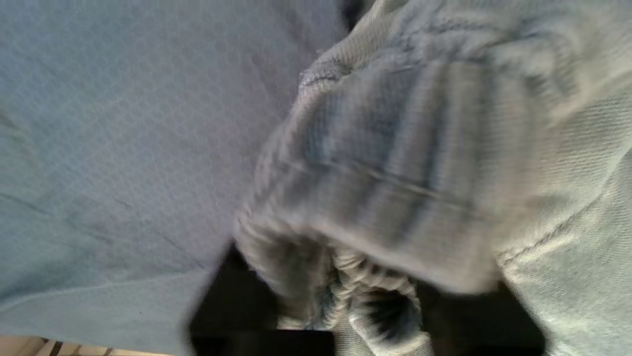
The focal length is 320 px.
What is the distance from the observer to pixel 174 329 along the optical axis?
11.46 inches

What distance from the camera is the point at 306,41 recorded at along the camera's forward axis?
151mm

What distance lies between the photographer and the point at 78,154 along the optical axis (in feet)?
0.643

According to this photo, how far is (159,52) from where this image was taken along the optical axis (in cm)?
15.7

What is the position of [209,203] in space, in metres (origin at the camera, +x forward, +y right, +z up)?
(0.208, -0.071, -0.016)

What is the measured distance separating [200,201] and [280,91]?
0.094 m

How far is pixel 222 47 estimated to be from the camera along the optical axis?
0.503 ft

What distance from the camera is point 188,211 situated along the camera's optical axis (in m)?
0.214

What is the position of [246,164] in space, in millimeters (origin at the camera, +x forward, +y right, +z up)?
(189, -42, 9)

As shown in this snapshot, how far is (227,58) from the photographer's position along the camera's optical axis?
157 millimetres

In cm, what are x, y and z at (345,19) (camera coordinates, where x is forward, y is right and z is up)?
(14.4, 1.3, 7.3)

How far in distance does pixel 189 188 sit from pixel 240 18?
4.31 inches

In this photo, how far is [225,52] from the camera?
155 mm

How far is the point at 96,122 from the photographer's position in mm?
183
